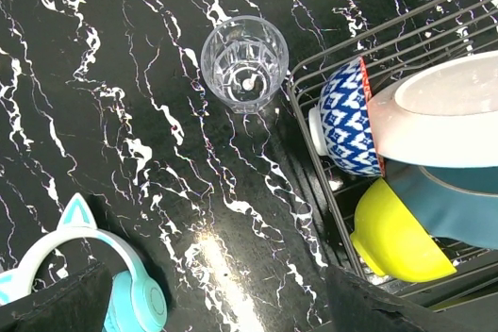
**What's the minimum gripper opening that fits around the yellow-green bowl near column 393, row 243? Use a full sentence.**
Width-wise, the yellow-green bowl near column 393, row 243 comes in at 9.2 centimeters.

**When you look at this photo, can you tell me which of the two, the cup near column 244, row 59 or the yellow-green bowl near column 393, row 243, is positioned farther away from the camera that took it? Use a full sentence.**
Of the cup near column 244, row 59 and the yellow-green bowl near column 393, row 243, the camera is farther from the cup.

